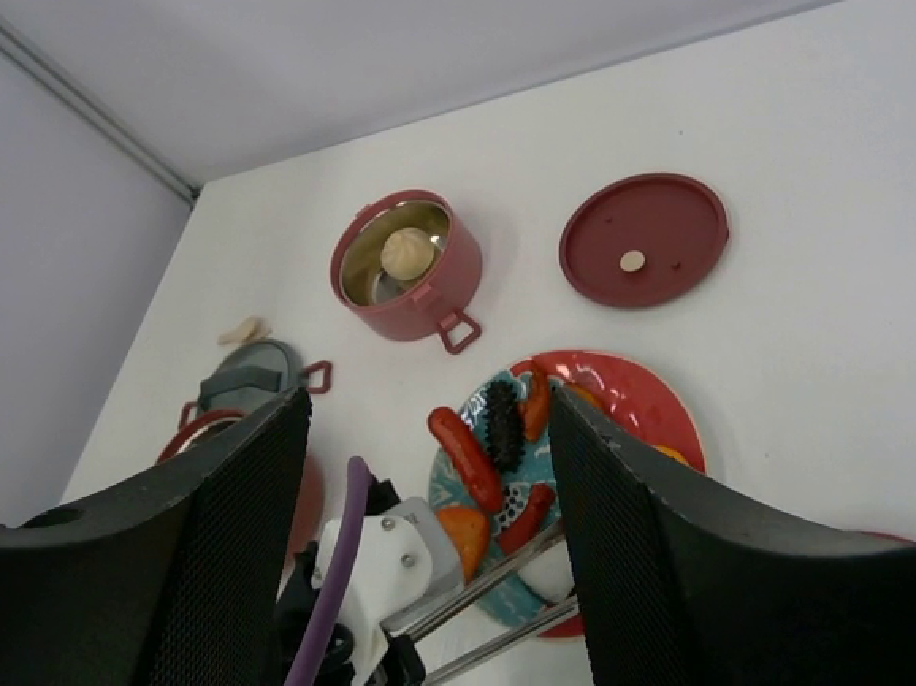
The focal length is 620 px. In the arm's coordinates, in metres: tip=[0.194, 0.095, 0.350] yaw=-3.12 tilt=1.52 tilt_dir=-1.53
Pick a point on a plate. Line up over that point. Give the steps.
Plate: at (626, 388)
Where the gripper would land: (683, 626)
Offset right in the picture ≈ -0.002 m
Offset up in the picture ≈ 0.161 m
Picture right, in the arm's axes = (cos(yaw), sin(yaw)) = (cos(-3.12), sin(-3.12)) = (-1.000, -0.022)
Picture up, in the arm's axes = (-sin(yaw), cos(yaw)) = (0.022, -1.000)
Move = offset right * picture right + offset up * picture up = -0.002 * (-1.000, -0.022) + 0.161 * (0.022, -1.000) = (0.006, -0.161) m
Goal = tip + move = (0.194, 0.095) + (0.006, -0.161) = (0.200, -0.066) m
Distance to move = sqrt(0.006^2 + (-0.161)^2) = 0.161 m
Lined up before the move (within 0.02 m)? 0.161 >= 0.02, so no
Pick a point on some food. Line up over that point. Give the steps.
Food: at (447, 428)
Where the gripper would land: (683, 626)
Offset right in the picture ≈ -0.140 m
Offset up in the picture ≈ 0.149 m
Picture right, in the arm's axes = (cos(yaw), sin(yaw)) = (cos(-3.12), sin(-3.12)) = (-1.000, -0.022)
Picture up, in the arm's axes = (-sin(yaw), cos(yaw)) = (0.022, -1.000)
Move = offset right * picture right + offset up * picture up = -0.140 * (-1.000, -0.022) + 0.149 * (0.022, -1.000) = (0.143, -0.146) m
Goal = tip + move = (0.194, 0.095) + (0.143, -0.146) = (0.337, -0.051) m
Distance to move = sqrt(0.143^2 + (-0.146)^2) = 0.204 m
Lined up before the move (within 0.02 m)? 0.204 >= 0.02, so no
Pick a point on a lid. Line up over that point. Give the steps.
Lid: at (641, 243)
Where the gripper would land: (683, 626)
Offset right in the picture ≈ 0.036 m, ignoring height (the point only appears left of the landing spot because of the viewpoint)
Offset up in the picture ≈ 0.304 m
Picture right, in the arm's axes = (cos(yaw), sin(yaw)) = (cos(-3.12), sin(-3.12)) = (-1.000, -0.022)
Picture up, in the arm's axes = (-sin(yaw), cos(yaw)) = (0.022, -1.000)
Move = offset right * picture right + offset up * picture up = 0.036 * (-1.000, -0.022) + 0.304 * (0.022, -1.000) = (-0.029, -0.305) m
Goal = tip + move = (0.194, 0.095) + (-0.029, -0.305) = (0.165, -0.210) m
Distance to move = sqrt((-0.029)^2 + (-0.305)^2) = 0.306 m
Lined up before the move (within 0.02 m)? 0.306 >= 0.02, so no
